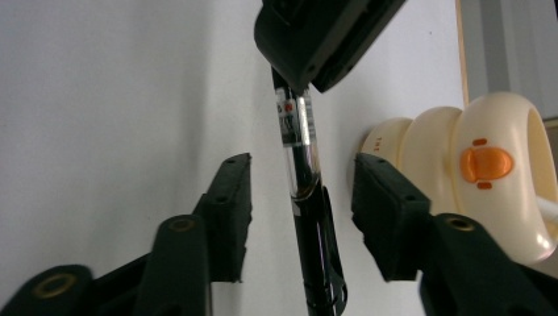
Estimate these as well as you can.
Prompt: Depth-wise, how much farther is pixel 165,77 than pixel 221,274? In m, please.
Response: 0.058 m

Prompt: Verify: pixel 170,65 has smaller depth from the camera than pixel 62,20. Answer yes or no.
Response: No

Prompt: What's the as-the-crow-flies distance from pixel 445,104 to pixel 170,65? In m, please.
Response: 0.337 m

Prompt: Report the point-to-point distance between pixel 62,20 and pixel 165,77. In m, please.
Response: 0.041 m

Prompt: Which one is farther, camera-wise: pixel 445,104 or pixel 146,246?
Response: Pixel 445,104

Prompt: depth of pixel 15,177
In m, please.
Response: 0.095 m

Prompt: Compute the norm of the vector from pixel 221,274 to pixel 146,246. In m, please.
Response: 0.059 m

